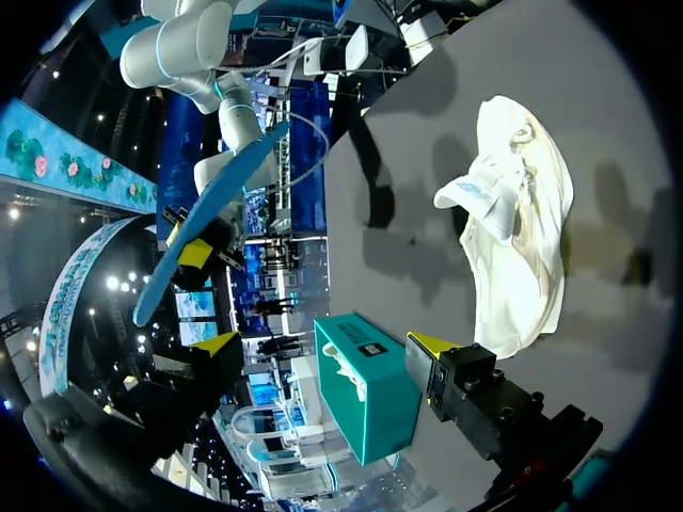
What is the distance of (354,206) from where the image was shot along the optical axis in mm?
677

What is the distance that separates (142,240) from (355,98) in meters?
5.726

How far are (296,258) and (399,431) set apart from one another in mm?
5291

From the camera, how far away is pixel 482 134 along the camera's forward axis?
0.182m

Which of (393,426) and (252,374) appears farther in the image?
(252,374)

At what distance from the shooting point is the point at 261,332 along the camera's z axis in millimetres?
6079

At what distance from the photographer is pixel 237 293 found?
582.0 cm

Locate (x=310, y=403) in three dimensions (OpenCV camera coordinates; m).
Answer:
(-0.578, 3.479, 4.458)

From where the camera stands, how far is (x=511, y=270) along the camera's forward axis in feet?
0.535

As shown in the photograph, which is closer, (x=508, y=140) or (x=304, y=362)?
(x=508, y=140)

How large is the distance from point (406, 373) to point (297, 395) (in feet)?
18.073

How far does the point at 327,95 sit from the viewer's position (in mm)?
2100

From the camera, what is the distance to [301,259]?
17.062 ft

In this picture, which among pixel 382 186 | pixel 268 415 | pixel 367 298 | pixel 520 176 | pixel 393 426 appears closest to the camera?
pixel 520 176

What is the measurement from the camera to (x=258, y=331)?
605.0 cm

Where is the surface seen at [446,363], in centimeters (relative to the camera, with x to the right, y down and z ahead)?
(3.8, 3.7, 6.4)

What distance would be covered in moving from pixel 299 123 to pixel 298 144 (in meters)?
0.265

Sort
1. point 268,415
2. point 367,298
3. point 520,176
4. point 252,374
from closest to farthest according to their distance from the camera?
point 520,176 → point 367,298 → point 268,415 → point 252,374

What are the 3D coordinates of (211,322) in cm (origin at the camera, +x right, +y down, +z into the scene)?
(-359.3, 196.8, 571.1)

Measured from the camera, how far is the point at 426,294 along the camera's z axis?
0.400 m

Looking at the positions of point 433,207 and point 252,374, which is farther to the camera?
point 252,374

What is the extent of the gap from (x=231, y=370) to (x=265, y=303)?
6.248 meters

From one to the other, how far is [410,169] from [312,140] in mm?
2077
